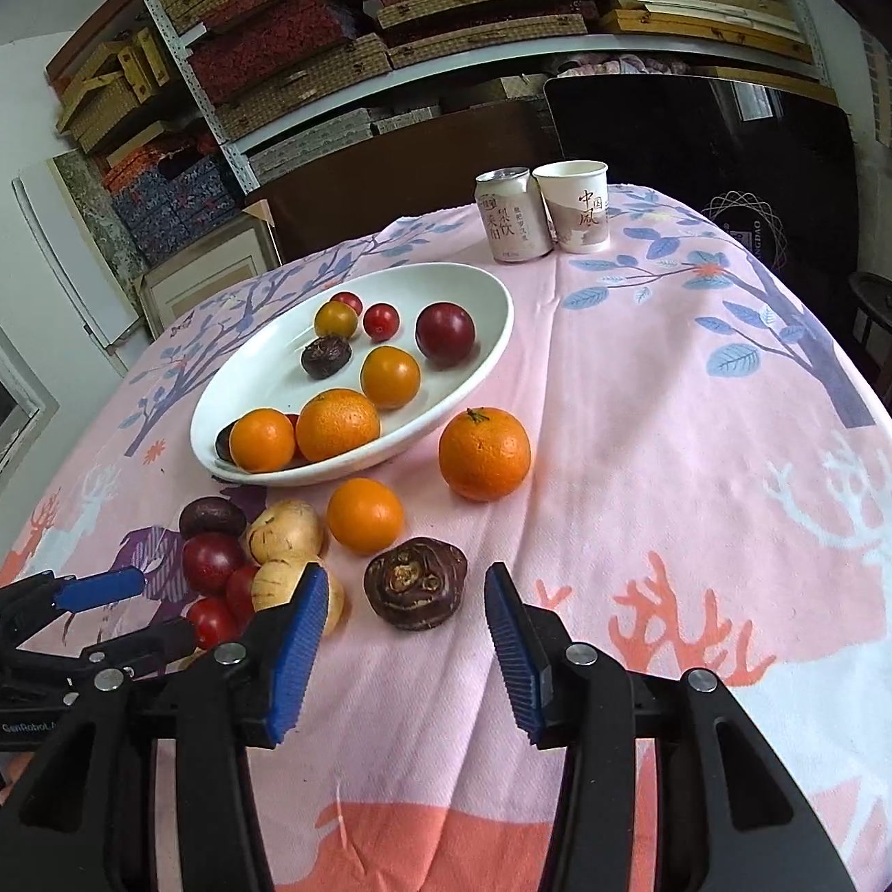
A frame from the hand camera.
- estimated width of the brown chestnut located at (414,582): 1.7 inches.
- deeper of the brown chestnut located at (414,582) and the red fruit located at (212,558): The red fruit.
